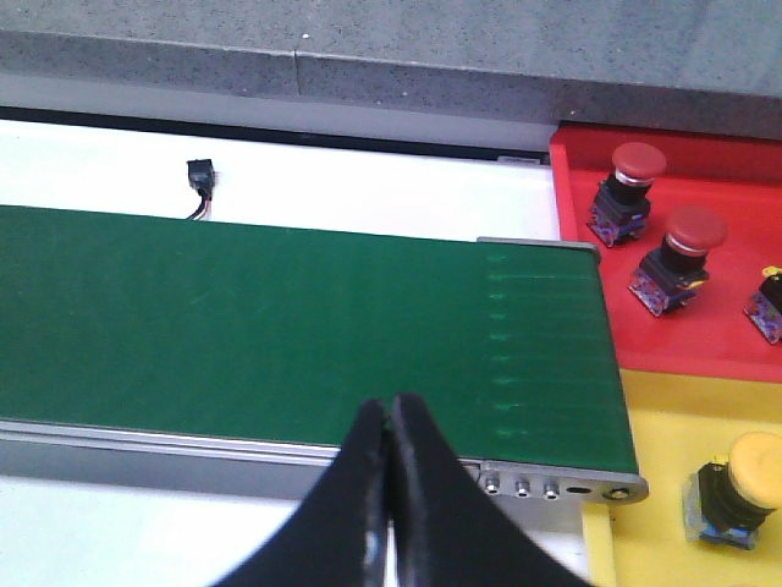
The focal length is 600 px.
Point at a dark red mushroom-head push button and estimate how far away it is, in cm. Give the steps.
Position in the image: (620, 208)
Edges: (608, 246), (643, 143)
Size in the image = sqrt((643 - 608)^2 + (246 - 143)^2) = 109 px
Real size ≈ 8.2 cm
Depth = focal length * real size / size in the image = 600 * 8.2 / 109 = 45.1 cm
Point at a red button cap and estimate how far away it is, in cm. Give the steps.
Position in the image: (639, 159)
Edges: (612, 160), (666, 160)
Size in the image = 666 - 612 = 54 px
Real size ≈ 3.7 cm
Depth = focal length * real size / size in the image = 600 * 3.7 / 54 = 41.1 cm
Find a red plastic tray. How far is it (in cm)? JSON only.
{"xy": [731, 176], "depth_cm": 52.8}
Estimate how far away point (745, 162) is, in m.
0.514
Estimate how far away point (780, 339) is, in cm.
42.2
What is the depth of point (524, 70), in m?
0.475
